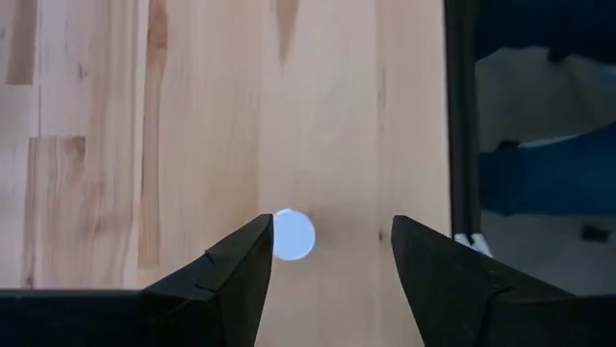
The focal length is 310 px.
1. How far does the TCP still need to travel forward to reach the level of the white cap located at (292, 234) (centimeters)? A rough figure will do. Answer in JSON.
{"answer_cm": 5}
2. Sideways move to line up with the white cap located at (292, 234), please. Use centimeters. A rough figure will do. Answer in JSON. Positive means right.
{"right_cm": -2}
